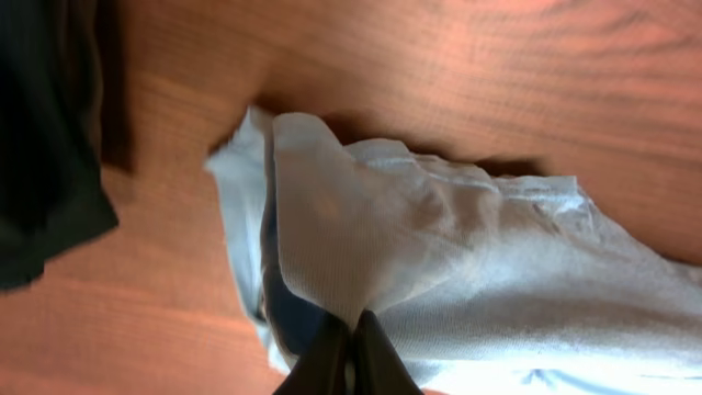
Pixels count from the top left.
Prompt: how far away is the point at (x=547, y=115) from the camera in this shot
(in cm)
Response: 21.1 cm.

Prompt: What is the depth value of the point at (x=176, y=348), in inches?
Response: 11.4 in.

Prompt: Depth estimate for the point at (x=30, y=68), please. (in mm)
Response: 132 mm.

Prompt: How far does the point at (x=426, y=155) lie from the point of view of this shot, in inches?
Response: 8.4 in.

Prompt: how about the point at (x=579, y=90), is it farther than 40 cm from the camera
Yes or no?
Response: No.

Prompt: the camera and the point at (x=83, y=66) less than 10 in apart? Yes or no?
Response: Yes.

